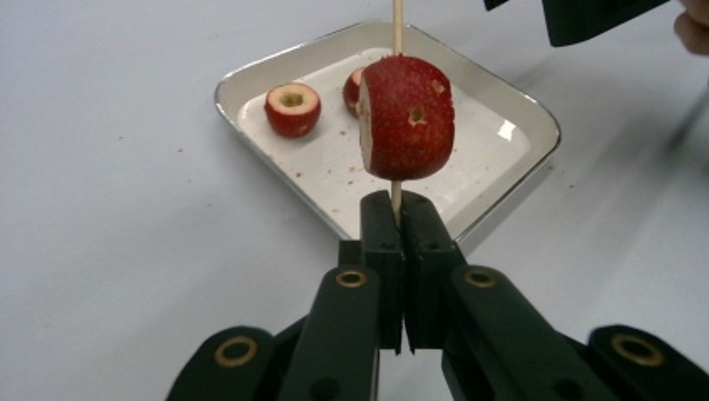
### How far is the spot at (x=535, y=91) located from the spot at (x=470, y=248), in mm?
Somewhere around 149 millimeters.

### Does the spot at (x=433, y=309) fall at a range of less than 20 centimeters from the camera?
Yes.

